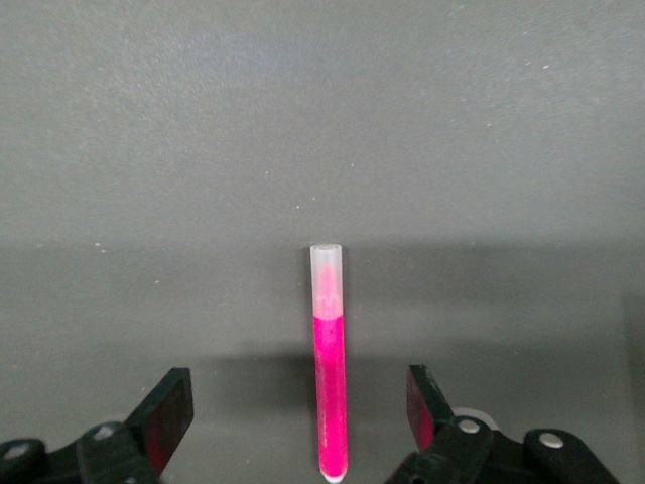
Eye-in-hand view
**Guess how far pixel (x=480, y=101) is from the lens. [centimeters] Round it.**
19 cm.

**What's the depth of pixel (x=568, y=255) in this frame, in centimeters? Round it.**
20 cm.

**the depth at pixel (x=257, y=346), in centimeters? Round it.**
21 cm.

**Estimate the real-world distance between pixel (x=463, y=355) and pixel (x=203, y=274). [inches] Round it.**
6 in.

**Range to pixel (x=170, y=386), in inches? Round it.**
5 in.

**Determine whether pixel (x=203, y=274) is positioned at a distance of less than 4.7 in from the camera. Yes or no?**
No.

